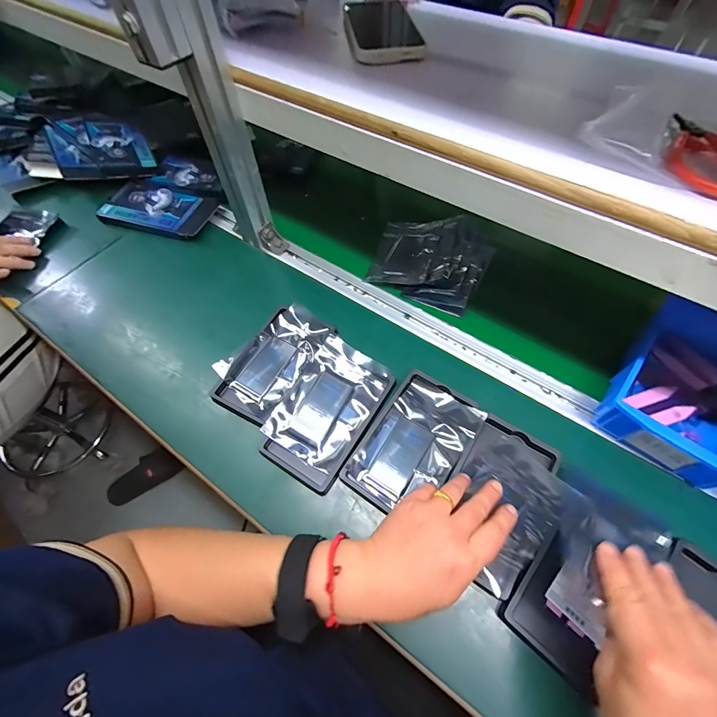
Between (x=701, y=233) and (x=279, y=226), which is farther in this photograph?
(x=279, y=226)

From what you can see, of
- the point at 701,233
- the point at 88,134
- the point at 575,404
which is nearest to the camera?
the point at 701,233

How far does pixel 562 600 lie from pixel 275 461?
1.017 feet

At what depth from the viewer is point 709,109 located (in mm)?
358

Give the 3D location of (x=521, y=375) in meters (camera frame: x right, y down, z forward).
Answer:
(0.209, 0.022, 0.454)

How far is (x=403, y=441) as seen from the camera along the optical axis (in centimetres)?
40.0

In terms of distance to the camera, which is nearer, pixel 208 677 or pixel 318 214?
pixel 208 677

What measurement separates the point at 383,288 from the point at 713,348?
414 millimetres

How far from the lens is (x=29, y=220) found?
0.575 m

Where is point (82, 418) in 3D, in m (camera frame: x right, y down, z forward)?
(-0.811, 0.176, 1.039)

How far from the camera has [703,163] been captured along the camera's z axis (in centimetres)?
27.4

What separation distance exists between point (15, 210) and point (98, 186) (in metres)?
0.142

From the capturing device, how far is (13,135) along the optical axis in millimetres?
647

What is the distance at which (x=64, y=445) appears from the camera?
1203 mm

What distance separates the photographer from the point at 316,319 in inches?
18.98

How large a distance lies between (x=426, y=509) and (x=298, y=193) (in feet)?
1.800

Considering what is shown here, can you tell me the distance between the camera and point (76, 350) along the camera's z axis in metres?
0.467

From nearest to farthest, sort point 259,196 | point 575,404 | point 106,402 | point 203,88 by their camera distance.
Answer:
point 203,88, point 575,404, point 259,196, point 106,402

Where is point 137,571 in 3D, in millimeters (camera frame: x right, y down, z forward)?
(-171, 165, 273)

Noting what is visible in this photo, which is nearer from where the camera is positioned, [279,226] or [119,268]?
[119,268]

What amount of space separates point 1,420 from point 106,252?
45.7 centimetres

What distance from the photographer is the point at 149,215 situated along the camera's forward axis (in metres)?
0.585

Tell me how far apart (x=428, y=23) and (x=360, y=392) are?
455 millimetres
